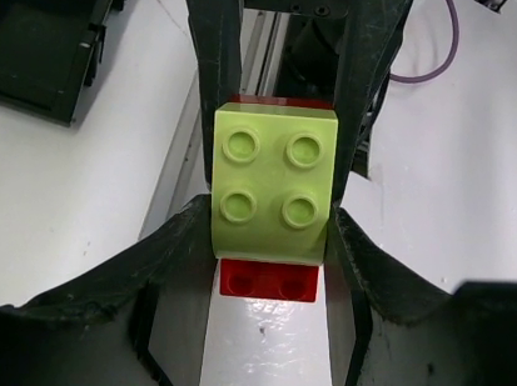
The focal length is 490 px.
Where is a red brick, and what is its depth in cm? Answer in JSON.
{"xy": [267, 282], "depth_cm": 15.2}
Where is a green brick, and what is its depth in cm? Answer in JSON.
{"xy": [274, 181], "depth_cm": 12.8}
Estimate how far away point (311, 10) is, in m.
0.19
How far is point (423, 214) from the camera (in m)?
0.52
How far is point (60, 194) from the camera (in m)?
0.37
